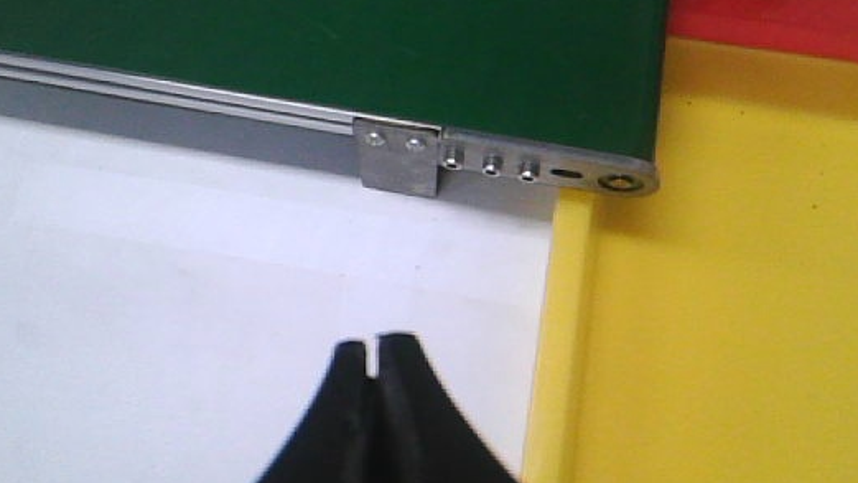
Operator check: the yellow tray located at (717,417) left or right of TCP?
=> right
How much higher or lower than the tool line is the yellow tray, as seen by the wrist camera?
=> down: 12.6 cm
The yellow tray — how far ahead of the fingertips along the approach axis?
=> around 16.3 cm
